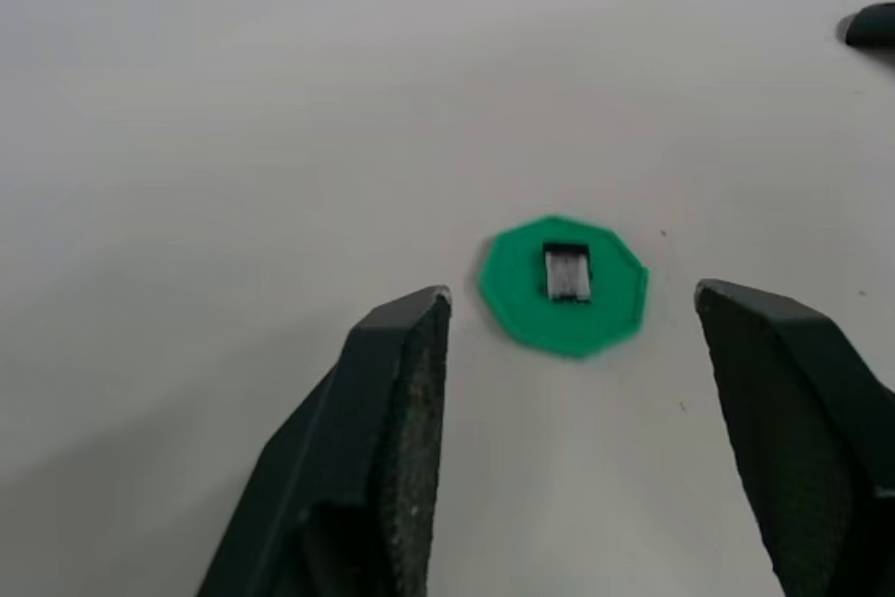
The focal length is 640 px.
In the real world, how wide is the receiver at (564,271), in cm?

approx. 1.3 cm

